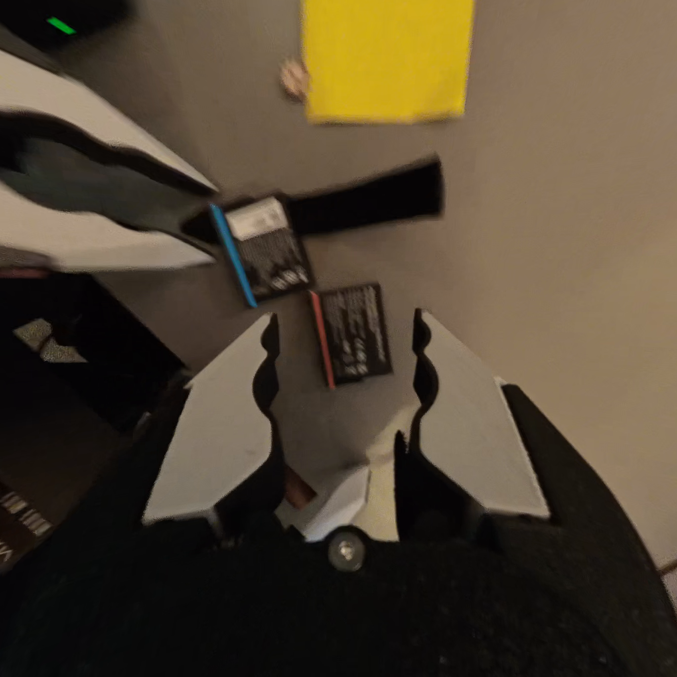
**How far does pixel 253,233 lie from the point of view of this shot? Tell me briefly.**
The camera is 174 millimeters from pixel 253,233.

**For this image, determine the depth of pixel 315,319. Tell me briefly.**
Depth: 179 millimeters.

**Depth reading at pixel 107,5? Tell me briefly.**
Maybe 163 millimeters.

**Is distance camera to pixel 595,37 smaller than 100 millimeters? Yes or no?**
No

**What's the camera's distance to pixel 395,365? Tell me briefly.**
Close to 189 millimeters.

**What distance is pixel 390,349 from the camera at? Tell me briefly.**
Approximately 188 millimeters.

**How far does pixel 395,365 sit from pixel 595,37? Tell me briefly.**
approx 177 millimeters

